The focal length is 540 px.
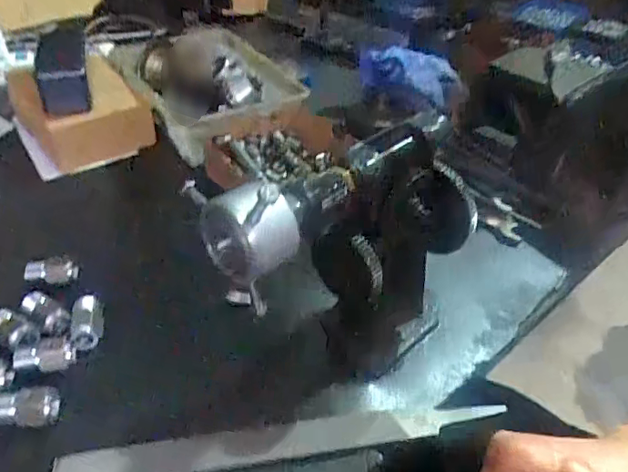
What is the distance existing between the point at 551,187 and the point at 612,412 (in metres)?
0.69

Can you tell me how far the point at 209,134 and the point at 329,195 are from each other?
12.35 inches

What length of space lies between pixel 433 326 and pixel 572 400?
78.9 cm

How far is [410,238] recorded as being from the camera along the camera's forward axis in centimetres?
40.4

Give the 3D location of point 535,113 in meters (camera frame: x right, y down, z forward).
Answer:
(0.261, -0.144, 0.639)

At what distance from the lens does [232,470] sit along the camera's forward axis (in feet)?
1.15

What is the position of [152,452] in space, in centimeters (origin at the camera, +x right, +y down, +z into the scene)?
(-10.5, 14.1, 35.3)

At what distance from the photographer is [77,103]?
0.60m

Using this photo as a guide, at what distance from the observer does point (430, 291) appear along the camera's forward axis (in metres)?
0.49

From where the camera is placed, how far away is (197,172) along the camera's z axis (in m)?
0.61

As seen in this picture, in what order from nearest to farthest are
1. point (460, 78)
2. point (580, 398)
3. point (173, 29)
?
point (460, 78), point (173, 29), point (580, 398)

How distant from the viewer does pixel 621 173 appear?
0.59 metres

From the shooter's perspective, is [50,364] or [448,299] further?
[448,299]

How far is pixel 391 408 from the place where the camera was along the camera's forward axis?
39.3 centimetres

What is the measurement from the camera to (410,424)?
38.2 cm

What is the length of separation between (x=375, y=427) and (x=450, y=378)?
82mm

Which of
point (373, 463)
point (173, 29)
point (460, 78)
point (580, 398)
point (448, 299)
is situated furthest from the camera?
point (580, 398)

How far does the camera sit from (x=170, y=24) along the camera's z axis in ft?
3.01

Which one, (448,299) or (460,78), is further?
(460,78)

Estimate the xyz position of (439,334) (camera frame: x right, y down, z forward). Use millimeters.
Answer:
(105, 83, 454)

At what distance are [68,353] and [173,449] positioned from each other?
11.5 centimetres

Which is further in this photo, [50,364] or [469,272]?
[469,272]

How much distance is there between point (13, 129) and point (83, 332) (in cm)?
36.8
